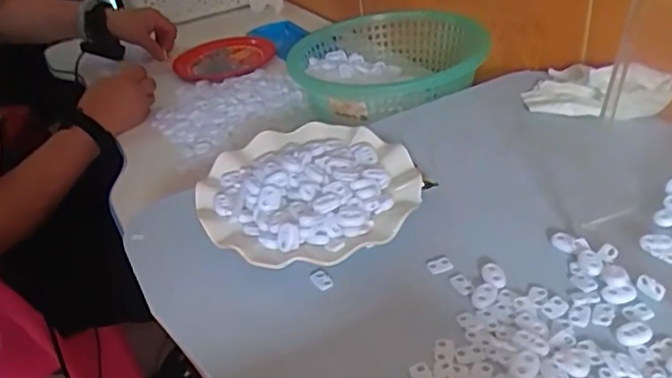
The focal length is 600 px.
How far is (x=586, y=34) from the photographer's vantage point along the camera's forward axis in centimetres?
64.1

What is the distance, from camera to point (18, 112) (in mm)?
1333

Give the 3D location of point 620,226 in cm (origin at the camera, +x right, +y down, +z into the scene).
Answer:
(20.6, 2.7, 44.6)

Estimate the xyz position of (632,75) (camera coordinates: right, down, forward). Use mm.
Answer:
(270, -103, 565)

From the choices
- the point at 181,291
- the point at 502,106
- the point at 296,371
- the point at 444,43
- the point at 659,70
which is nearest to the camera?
the point at 296,371

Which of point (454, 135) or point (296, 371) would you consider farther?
point (454, 135)

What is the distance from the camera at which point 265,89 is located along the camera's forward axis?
2.825ft

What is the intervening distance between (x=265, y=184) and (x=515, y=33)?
1.215 ft

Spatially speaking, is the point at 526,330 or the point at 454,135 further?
the point at 454,135

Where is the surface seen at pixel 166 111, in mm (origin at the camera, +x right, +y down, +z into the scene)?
(-250, -115, 888)

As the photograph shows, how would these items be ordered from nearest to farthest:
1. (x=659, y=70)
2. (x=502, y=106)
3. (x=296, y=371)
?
(x=296, y=371)
(x=659, y=70)
(x=502, y=106)

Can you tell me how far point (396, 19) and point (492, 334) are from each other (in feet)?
1.78

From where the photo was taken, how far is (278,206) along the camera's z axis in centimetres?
48.9

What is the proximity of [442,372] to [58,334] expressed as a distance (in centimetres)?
63.4

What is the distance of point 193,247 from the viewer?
1.620ft

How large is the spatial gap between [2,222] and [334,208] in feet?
1.71

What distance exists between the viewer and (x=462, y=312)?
0.41m

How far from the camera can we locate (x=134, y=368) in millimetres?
1230

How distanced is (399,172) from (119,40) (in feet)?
2.63

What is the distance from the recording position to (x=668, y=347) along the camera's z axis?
37.2 cm

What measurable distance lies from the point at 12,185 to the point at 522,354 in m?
0.66

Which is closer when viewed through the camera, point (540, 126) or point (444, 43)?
point (540, 126)

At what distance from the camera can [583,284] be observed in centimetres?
42.2
